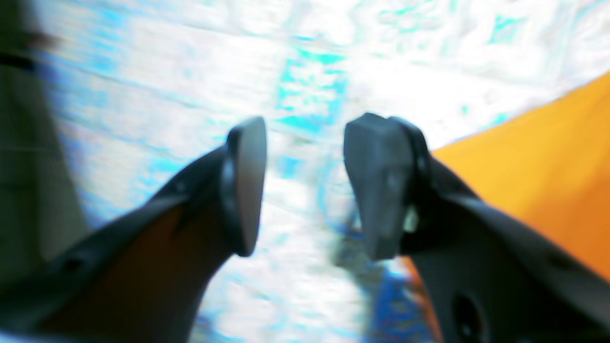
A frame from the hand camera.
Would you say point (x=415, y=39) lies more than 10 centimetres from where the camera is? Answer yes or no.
yes
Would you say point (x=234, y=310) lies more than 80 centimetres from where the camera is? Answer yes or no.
no
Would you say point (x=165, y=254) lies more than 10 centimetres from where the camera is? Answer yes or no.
no
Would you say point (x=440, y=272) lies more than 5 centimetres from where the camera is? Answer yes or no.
yes
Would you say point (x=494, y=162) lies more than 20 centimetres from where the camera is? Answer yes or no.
yes
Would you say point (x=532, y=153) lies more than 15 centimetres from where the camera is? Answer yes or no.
yes
